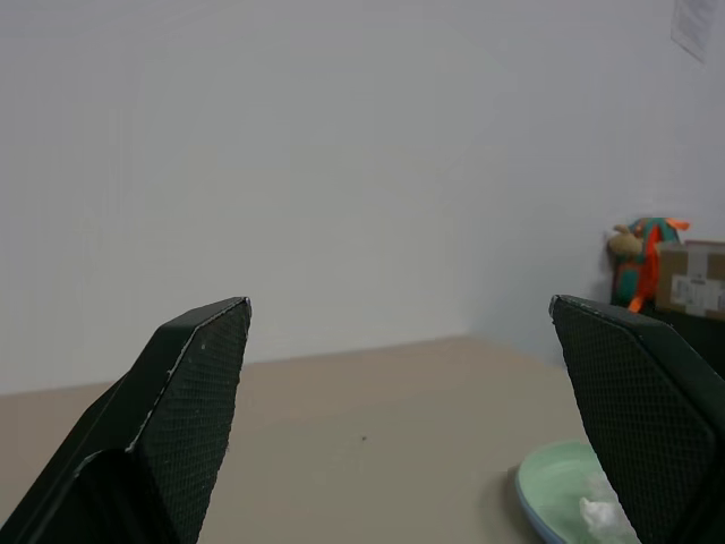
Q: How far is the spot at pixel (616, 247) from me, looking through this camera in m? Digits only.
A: 1.030
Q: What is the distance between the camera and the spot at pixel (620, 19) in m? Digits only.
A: 0.898
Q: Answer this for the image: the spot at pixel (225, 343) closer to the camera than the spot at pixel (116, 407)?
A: no
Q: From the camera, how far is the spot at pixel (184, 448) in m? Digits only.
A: 0.067
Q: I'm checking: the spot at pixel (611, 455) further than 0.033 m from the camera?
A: yes
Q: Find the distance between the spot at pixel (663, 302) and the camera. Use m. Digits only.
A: 0.959
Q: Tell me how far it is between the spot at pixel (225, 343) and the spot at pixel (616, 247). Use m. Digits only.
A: 1.130
